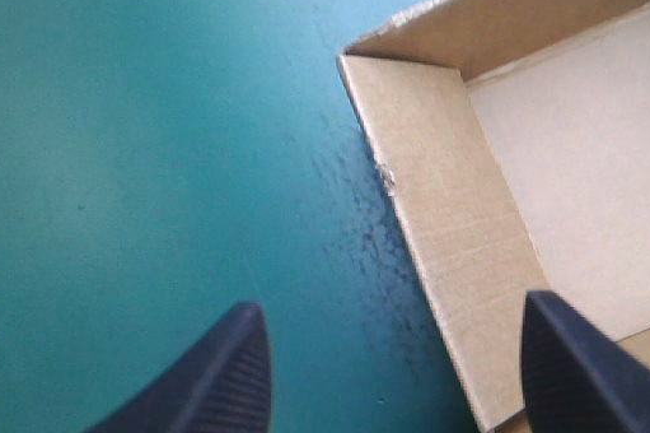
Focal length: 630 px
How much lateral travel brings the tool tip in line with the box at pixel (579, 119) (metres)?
0.119 m right
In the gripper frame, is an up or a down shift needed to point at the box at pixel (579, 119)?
down
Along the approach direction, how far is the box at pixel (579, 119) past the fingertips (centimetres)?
27.4 cm
